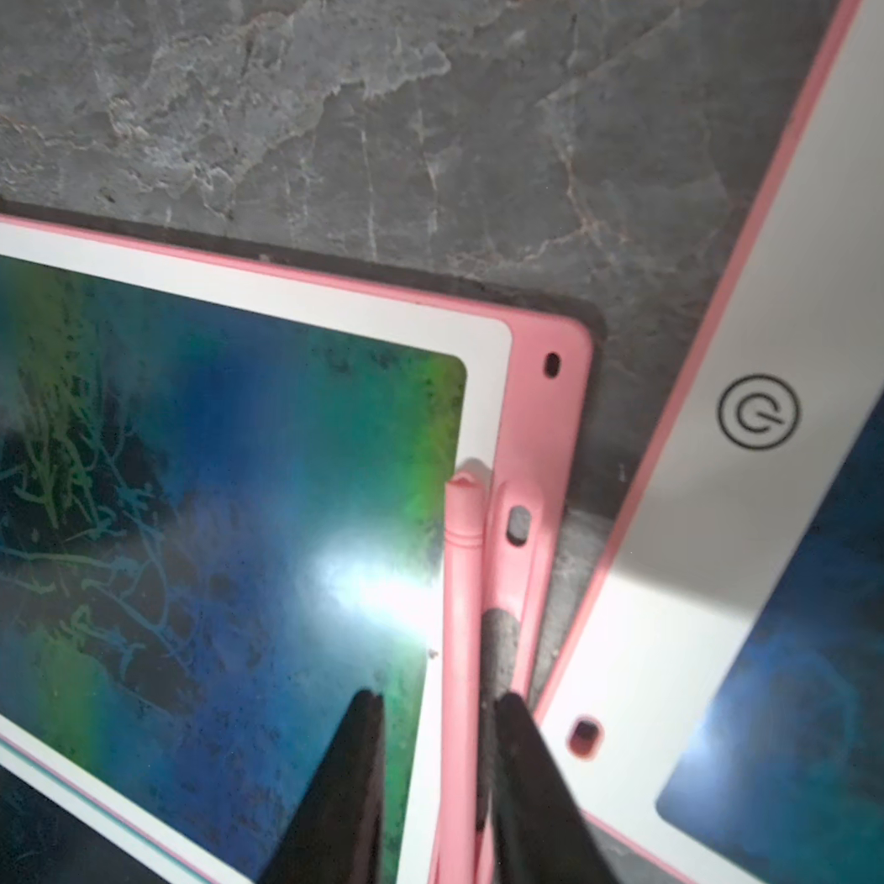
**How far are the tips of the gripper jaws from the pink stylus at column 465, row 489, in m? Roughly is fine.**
0.04 m

